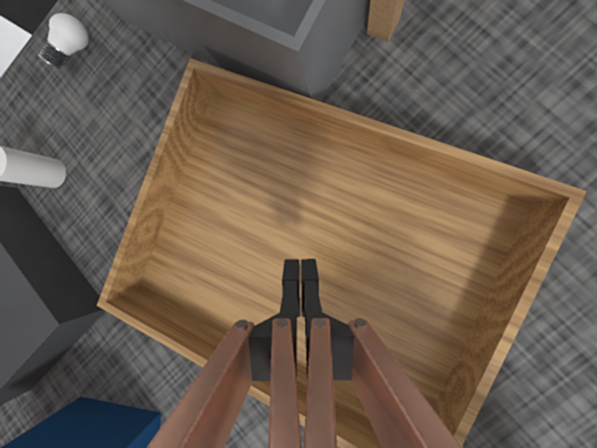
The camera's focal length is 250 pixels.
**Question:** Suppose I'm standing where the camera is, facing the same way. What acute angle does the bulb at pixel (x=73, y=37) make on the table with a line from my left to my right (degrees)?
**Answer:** 47 deg

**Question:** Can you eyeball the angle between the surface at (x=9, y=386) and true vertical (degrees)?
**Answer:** 1 deg

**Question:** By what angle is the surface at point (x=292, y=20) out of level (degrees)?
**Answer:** 0 deg

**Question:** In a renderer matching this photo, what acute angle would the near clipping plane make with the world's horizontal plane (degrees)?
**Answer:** 11 deg

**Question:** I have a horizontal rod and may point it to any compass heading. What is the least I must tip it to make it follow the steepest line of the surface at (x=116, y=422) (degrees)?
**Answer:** 90 deg

